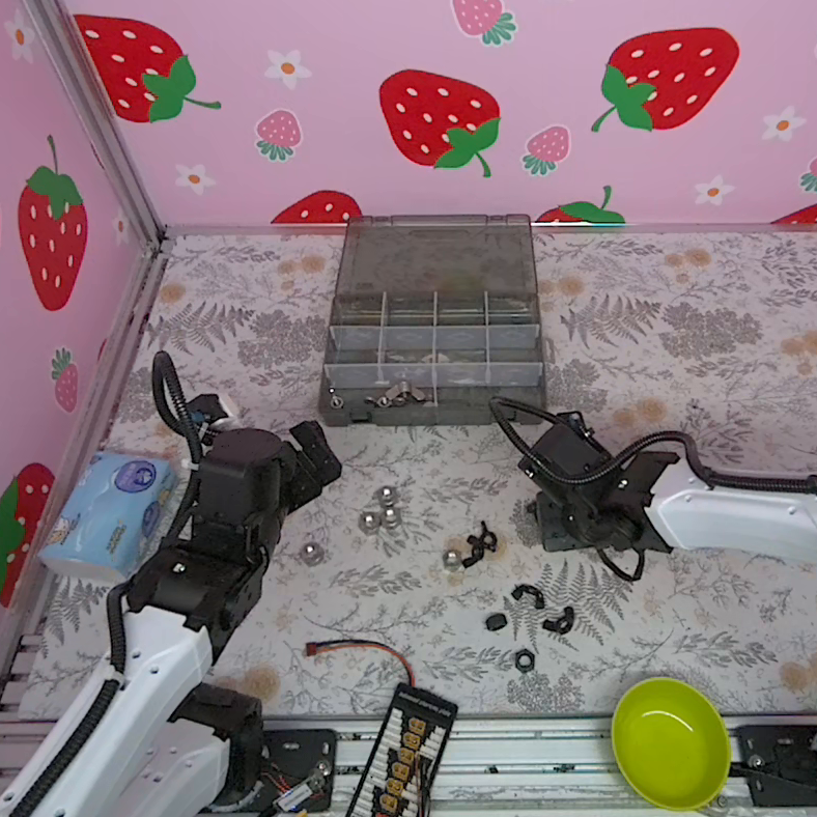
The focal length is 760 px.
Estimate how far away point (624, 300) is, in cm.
114.5
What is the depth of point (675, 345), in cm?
109.4
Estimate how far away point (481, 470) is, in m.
0.977
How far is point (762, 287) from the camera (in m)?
1.165
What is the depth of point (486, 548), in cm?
89.5
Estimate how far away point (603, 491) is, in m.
0.711
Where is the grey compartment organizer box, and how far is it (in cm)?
(440, 322), 112.1 cm
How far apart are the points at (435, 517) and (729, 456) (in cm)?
38.6
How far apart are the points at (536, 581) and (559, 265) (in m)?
0.499
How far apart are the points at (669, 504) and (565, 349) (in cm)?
47.7
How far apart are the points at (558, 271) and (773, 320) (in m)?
0.329
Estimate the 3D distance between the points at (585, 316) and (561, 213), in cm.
21.4
